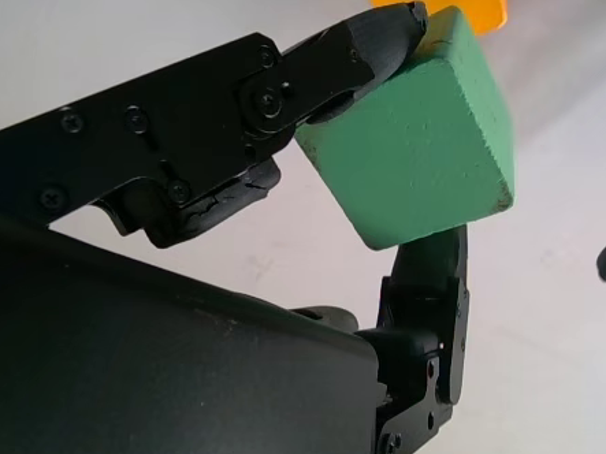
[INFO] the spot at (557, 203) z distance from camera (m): 0.345
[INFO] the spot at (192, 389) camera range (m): 0.066
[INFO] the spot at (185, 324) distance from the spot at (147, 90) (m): 0.036
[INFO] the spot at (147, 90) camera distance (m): 0.081
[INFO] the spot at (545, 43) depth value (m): 0.282
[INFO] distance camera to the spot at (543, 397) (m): 0.480
